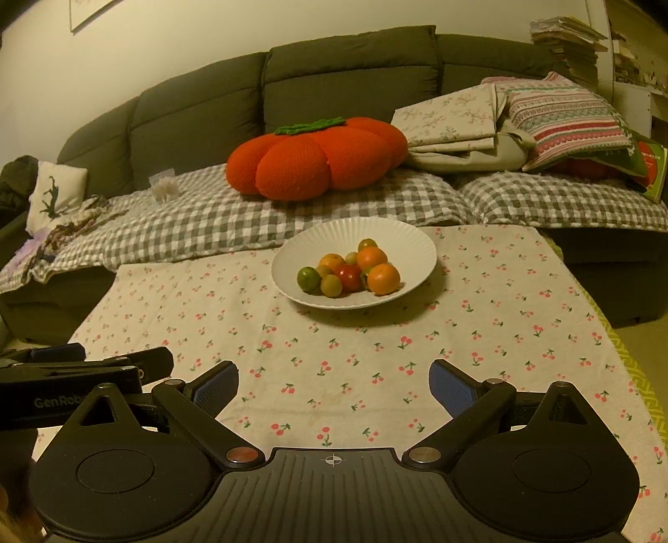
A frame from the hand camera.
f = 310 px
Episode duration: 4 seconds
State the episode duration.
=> The episode duration is 4 seconds.
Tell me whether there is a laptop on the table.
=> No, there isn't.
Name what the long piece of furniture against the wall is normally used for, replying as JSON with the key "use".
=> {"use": "sitting or lounging on"}
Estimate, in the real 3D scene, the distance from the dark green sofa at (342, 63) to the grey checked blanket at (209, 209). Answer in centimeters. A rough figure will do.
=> 68 cm.
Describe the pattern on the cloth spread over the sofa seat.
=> It has a dark and white checked gingham pattern.
